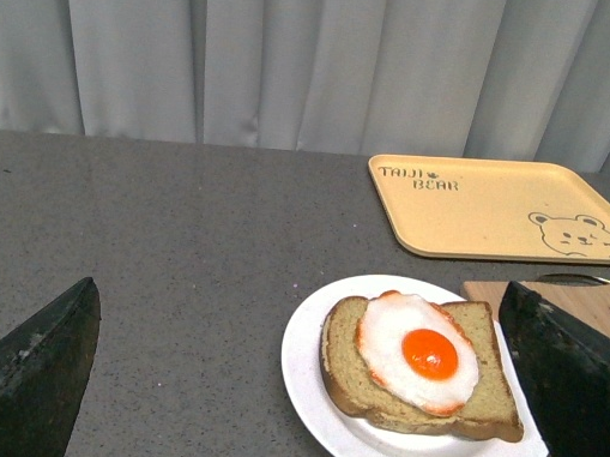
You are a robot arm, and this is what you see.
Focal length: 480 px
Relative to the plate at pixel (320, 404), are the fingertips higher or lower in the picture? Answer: The fingertips are higher in the picture.
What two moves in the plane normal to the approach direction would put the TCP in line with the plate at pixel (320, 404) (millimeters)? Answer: Aligning the claw with the plate at pixel (320, 404) in the gripper's own frame takes 40 mm right and 232 mm down.
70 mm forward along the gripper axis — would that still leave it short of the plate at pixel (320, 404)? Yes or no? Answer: yes
